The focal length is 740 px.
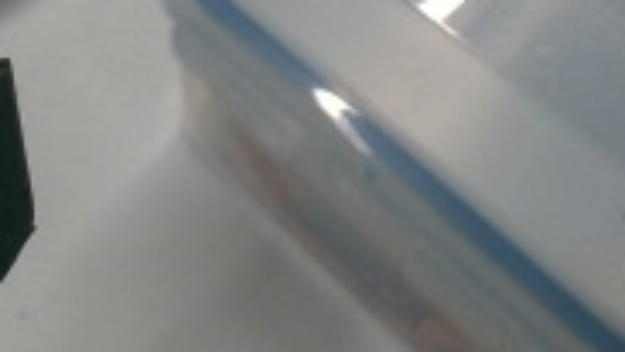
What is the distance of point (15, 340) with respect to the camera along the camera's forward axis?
0.16m

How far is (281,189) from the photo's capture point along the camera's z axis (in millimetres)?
179

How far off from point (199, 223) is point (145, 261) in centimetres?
1.5

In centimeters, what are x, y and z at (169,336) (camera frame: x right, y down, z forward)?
(-3.1, 3.4, 16.2)

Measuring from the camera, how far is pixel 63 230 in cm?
16.8

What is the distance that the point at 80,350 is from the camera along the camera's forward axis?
0.517 ft

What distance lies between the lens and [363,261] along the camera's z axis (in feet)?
0.57

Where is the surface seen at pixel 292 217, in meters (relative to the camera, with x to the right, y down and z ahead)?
(-0.005, 0.009, 0.177)

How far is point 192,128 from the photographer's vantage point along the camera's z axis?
184 millimetres

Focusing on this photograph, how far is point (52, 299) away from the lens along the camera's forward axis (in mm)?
161

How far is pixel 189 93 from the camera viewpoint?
0.612 ft

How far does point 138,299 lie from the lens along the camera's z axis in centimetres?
16.4

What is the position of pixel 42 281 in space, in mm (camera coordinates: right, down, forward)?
(-59, 23, 163)
